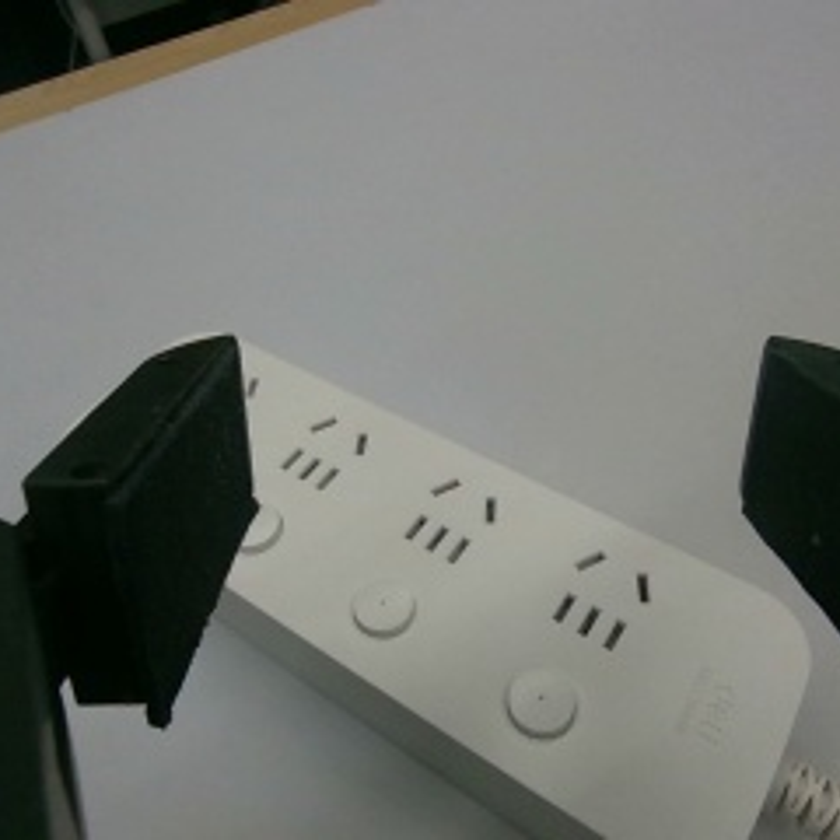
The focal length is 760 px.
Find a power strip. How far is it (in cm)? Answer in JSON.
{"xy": [575, 670], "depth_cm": 16.8}
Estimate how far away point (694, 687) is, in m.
0.16
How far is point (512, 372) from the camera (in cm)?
27.2
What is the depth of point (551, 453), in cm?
24.7
